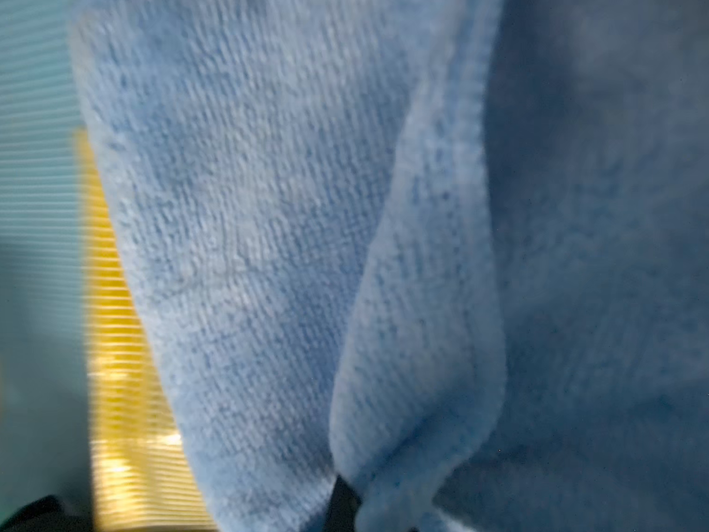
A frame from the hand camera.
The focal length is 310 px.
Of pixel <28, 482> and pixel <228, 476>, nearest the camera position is pixel <228, 476>.
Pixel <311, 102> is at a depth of seven centimetres.
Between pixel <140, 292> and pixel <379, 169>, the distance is seven centimetres.
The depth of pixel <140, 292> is eight centimetres.
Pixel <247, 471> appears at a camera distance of nine centimetres.
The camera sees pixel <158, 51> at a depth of seven centimetres.
